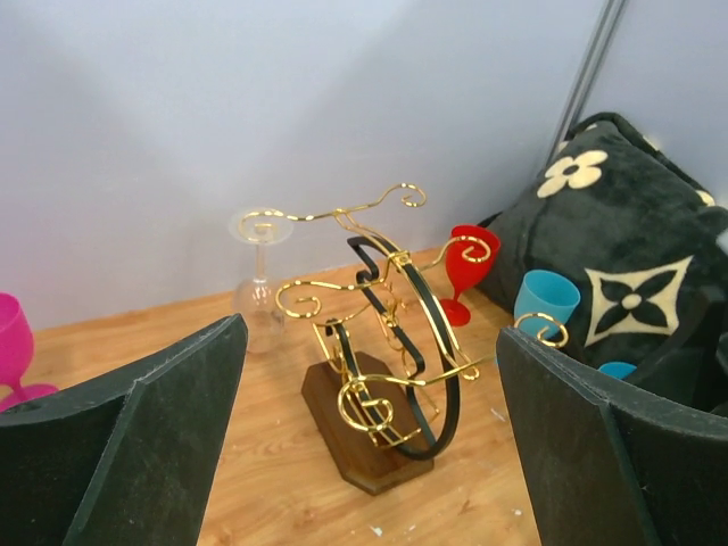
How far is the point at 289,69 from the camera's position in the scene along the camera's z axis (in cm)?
62.2

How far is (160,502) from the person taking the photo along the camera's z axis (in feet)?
0.305

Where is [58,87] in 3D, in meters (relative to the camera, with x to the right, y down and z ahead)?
(-0.364, -0.222, 0.511)

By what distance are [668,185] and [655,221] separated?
0.259 feet

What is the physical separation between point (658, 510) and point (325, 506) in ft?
1.726

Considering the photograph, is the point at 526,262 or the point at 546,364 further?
the point at 526,262

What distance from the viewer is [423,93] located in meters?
0.748

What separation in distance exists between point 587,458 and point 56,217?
2.303 ft

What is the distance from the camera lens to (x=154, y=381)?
9.0 cm

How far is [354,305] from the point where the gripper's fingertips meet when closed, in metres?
0.668

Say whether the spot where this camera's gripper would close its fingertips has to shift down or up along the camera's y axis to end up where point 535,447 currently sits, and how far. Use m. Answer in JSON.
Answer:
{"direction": "down", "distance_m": 0.025}

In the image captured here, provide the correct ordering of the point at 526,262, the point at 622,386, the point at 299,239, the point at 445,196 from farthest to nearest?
the point at 445,196
the point at 299,239
the point at 526,262
the point at 622,386

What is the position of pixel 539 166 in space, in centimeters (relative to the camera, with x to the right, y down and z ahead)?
(38.3, -25.1, 100.3)

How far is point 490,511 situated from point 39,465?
23.05 inches

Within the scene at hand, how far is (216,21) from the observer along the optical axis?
1.790ft

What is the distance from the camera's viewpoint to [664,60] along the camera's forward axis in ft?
2.492

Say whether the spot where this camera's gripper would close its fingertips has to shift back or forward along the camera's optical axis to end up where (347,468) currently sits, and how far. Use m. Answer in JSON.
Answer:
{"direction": "forward", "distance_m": 0.403}

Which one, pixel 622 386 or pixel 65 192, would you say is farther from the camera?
pixel 65 192

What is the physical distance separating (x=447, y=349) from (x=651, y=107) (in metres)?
0.697

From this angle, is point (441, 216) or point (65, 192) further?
point (441, 216)

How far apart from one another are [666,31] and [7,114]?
983 mm

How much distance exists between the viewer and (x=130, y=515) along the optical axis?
8.2 centimetres

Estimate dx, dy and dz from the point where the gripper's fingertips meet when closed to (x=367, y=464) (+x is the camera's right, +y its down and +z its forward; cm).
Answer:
(-0.3, 21.8, 40.9)

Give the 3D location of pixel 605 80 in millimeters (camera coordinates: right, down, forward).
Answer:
(457, -384, 856)

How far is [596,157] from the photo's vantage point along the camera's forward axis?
735mm

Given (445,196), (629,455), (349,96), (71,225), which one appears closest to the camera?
(629,455)

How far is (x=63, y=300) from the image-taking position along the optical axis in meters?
0.668
